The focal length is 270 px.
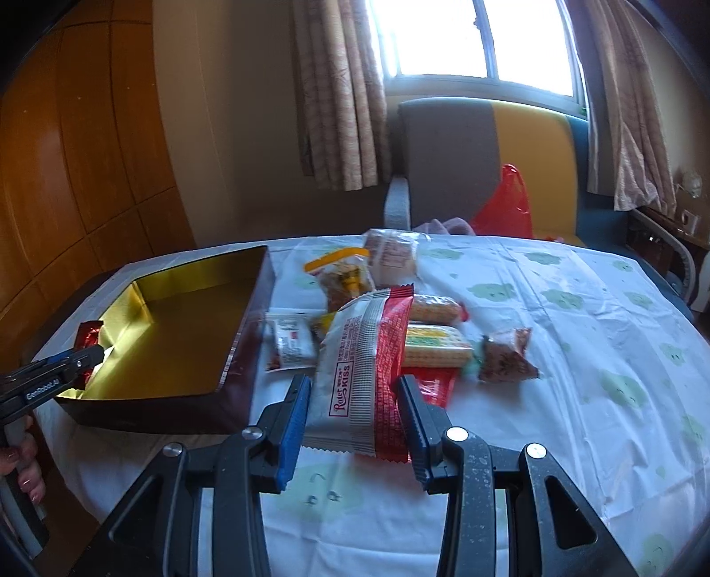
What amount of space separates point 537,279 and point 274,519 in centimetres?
40.2

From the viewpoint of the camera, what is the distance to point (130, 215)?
1.11 m

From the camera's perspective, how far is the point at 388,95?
95.2 centimetres

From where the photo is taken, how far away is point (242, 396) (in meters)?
0.20

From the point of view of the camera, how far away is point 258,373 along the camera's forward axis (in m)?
0.25

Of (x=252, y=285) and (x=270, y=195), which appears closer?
(x=252, y=285)

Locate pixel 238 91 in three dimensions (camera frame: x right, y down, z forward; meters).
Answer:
(-0.631, -1.199, 1.033)

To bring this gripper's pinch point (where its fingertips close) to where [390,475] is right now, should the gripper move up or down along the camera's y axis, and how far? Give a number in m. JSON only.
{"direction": "down", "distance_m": 0.074}

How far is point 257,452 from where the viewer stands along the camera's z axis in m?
0.07

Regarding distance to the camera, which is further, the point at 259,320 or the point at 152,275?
the point at 152,275

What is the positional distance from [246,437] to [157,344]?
0.33m

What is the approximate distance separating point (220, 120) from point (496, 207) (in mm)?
1508

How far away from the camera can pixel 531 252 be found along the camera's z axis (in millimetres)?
385

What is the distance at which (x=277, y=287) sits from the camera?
0.38 m

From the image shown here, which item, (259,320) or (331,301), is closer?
(259,320)

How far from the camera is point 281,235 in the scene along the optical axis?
1.54m

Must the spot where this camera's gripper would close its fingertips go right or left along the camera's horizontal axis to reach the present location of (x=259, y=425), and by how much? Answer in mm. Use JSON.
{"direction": "left", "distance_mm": 33}

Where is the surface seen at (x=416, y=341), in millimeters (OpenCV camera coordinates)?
(52, 26, 219)

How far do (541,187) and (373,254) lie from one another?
38.58 inches

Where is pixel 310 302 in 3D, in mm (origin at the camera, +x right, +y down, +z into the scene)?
(-53, -9, 337)

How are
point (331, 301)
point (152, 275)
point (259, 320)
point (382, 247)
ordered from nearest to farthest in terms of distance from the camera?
1. point (259, 320)
2. point (331, 301)
3. point (382, 247)
4. point (152, 275)

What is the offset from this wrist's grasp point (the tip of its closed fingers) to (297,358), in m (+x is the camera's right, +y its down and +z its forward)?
(-0.053, 0.009, 0.117)

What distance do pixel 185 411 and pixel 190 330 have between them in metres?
0.18

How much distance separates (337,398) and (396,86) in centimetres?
139.5

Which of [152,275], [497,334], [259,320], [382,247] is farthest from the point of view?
[152,275]

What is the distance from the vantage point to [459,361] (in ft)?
0.69

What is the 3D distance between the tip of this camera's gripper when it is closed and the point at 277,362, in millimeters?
136
